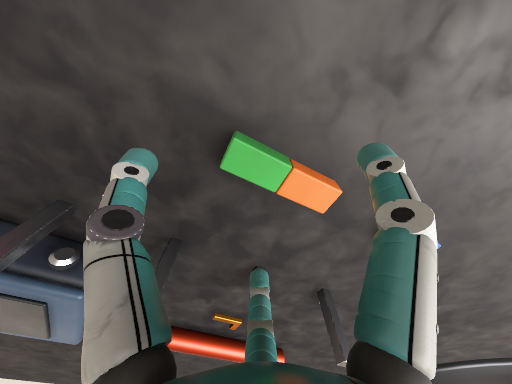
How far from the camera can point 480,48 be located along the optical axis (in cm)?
13.0

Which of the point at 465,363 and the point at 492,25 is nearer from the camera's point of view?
the point at 492,25

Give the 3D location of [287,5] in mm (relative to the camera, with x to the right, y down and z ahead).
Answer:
(20, -119, 118)

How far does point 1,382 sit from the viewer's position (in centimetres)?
80.4

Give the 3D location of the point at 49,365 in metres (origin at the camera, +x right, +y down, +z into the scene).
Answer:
(-0.539, 0.453, 0.483)

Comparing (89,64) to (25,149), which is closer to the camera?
(89,64)

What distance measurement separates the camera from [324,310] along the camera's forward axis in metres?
0.27

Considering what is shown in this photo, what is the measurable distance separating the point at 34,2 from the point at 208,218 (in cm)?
19.7

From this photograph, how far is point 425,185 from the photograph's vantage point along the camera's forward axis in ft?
0.63

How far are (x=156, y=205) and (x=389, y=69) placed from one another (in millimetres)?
242

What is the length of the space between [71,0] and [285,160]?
17.4 centimetres

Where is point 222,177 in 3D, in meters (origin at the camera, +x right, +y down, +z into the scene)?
(-0.033, -0.014, 0.185)

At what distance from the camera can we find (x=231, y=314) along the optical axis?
34.0 cm

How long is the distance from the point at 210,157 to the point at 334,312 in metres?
0.27

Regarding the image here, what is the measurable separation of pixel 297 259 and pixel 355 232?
0.08m

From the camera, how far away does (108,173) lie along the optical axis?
18.1cm

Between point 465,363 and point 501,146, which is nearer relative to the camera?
point 501,146

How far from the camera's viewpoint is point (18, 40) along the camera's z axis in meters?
0.13

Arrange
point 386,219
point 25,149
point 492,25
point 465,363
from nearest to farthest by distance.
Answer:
point 386,219
point 492,25
point 25,149
point 465,363

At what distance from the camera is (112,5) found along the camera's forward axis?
0.12 meters

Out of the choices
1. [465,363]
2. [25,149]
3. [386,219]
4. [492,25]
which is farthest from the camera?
[465,363]

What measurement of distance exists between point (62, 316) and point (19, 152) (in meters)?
0.18

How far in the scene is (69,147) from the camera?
0.17 meters
